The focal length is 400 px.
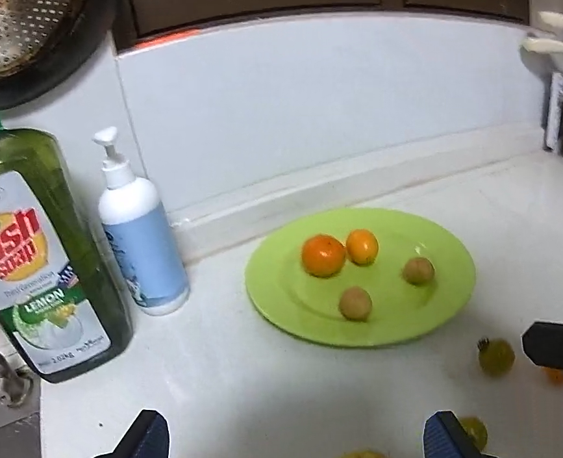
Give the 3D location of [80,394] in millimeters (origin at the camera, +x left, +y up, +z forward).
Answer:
(181, -138, 301)

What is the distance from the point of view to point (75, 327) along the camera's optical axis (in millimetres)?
298

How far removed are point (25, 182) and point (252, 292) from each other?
216mm

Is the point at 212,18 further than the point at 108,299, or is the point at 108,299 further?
the point at 212,18

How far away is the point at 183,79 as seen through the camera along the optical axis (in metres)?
0.387

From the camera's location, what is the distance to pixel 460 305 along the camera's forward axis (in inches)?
12.01

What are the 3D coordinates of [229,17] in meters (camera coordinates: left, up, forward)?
(0.063, 0.263, 0.440)

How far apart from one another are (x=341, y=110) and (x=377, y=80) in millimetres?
67

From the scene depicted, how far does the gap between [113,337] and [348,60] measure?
400mm

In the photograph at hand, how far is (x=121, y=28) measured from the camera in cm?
39.0

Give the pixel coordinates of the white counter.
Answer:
(236, 390)

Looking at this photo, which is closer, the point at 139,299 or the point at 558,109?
the point at 139,299

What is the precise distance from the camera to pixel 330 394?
0.270 metres

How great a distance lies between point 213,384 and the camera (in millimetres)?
294

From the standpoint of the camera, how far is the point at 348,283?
371 millimetres

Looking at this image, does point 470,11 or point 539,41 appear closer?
point 539,41

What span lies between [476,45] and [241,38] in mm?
369

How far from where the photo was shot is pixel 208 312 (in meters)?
0.373
